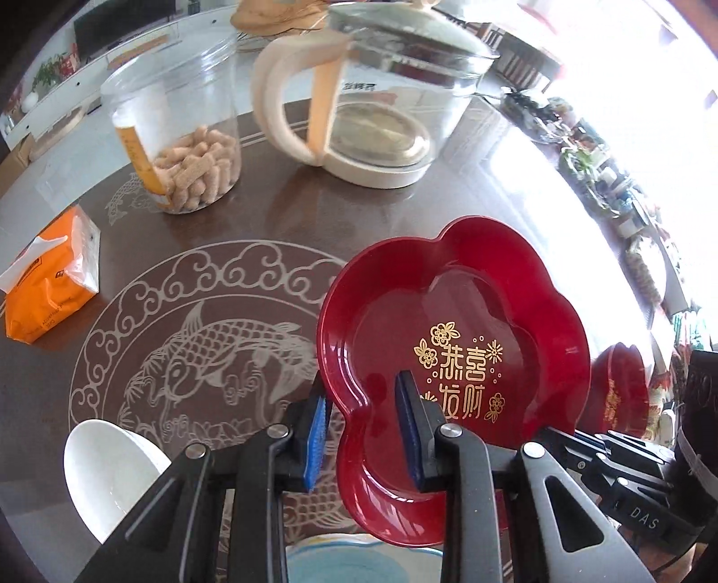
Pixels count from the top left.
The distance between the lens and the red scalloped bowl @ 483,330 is 16.1 cm.
